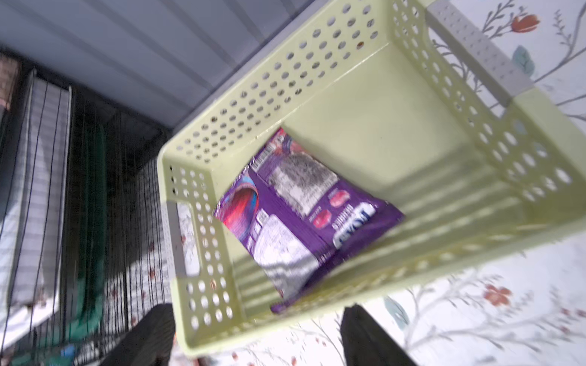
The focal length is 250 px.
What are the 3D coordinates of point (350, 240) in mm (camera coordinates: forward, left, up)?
(228, -47, -46)

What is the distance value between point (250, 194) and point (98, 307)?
8.06 inches

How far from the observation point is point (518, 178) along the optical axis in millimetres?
195

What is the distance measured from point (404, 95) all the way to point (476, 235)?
131 mm

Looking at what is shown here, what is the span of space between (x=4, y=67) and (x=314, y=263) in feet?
1.27

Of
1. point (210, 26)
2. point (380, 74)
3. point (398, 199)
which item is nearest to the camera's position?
point (398, 199)

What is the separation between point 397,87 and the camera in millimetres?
266

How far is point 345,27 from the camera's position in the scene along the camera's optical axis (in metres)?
0.24

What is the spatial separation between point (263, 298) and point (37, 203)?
0.794ft

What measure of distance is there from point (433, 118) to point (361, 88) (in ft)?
0.25

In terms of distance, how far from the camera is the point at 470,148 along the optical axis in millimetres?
230

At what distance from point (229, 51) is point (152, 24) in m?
0.11

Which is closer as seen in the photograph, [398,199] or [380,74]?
[398,199]

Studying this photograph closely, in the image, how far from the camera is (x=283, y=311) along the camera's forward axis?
8.70 inches

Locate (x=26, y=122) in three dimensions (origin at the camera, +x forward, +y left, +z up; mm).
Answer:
(235, 290, 61)

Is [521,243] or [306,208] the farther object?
[306,208]

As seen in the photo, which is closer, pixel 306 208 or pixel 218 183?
pixel 306 208

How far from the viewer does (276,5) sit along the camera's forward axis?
1.122 feet

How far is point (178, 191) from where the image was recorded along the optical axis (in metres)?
0.28

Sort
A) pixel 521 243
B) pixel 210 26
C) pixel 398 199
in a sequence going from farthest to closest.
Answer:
pixel 210 26, pixel 398 199, pixel 521 243

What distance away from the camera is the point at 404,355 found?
7.3 cm

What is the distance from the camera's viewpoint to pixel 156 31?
0.993 feet

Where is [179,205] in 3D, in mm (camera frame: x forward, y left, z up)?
(291, 139, -26)
